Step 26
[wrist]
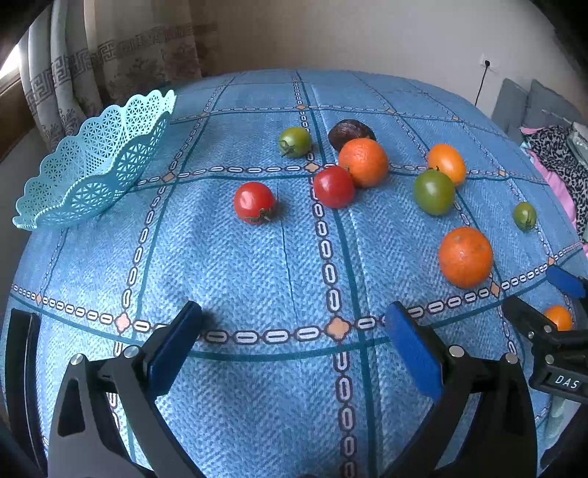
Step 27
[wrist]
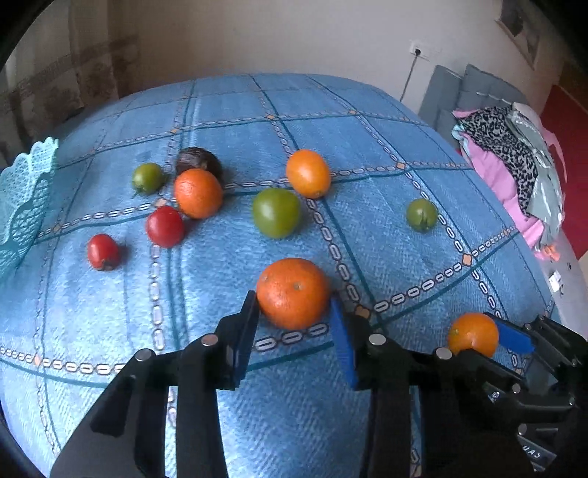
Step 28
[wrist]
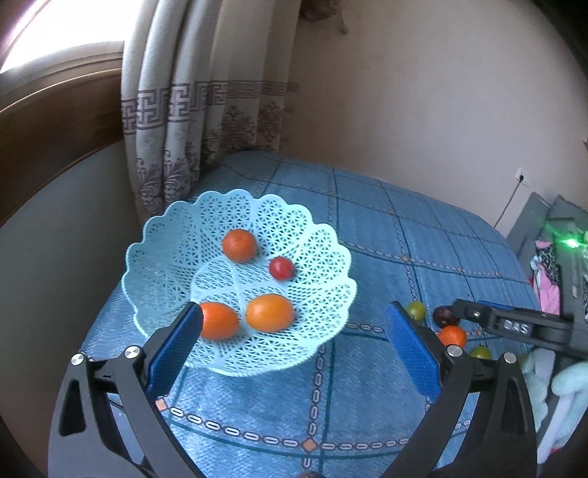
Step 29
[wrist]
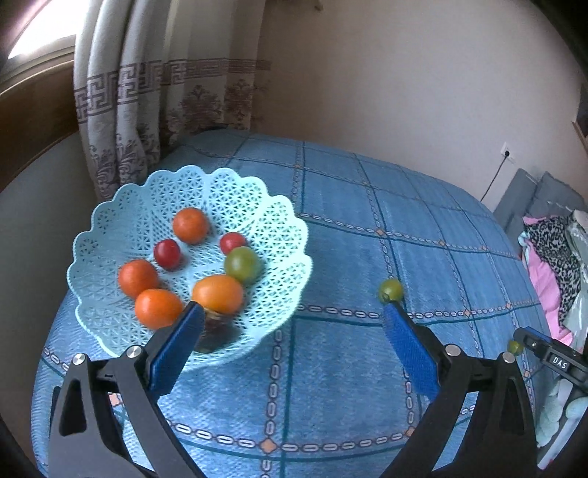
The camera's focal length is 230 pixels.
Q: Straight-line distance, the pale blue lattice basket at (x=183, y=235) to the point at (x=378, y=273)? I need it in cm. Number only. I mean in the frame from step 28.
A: 25.3
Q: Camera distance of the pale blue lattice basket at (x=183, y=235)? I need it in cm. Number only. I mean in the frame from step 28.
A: 24.2
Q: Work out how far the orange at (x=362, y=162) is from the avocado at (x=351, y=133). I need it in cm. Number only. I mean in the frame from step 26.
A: 3.6
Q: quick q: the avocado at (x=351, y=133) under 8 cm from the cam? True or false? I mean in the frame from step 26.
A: False
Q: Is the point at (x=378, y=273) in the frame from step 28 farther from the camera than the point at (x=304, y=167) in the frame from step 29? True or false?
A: False
